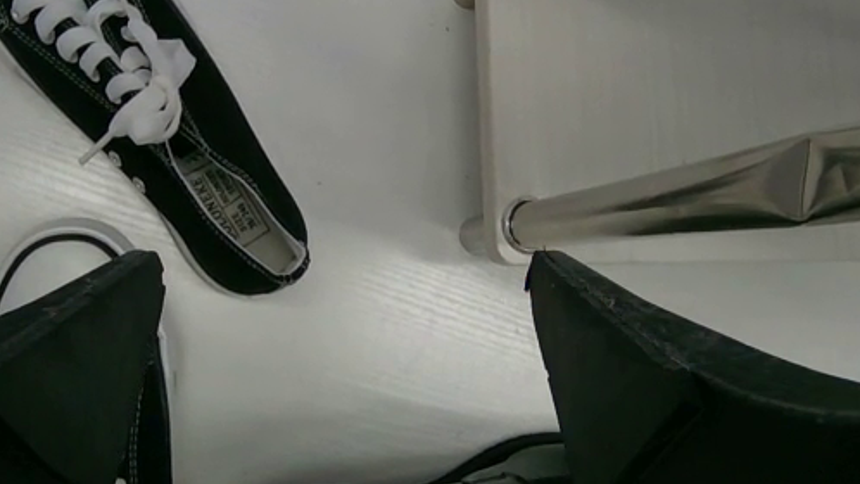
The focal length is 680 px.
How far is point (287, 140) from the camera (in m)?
0.394
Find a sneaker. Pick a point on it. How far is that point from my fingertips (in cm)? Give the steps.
Where the fingertips would meet: at (344, 263), depth ≈ 14.9 cm
Sneaker: at (83, 19), depth ≈ 31.8 cm
Ahead = object depth − fingertip depth = 31.8 − 14.9 = 16.9 cm
Right of the fingertips ≈ -13.0 cm
Down from the fingertips ≈ -9.6 cm
Straight-line distance = √(ahead² + right² + down²) = √(16.9² + (-13.0)² + (-9.6)²) = 23.4 cm
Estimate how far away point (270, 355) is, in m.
0.376
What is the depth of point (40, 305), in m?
0.108
